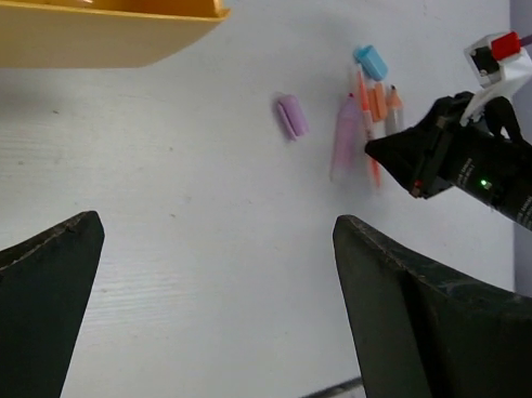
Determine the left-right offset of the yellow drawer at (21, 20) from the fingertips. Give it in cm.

left: 6.5 cm

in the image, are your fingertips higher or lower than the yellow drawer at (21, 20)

lower

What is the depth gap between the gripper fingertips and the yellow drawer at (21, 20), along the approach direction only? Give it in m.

about 0.047 m

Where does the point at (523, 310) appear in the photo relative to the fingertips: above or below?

below

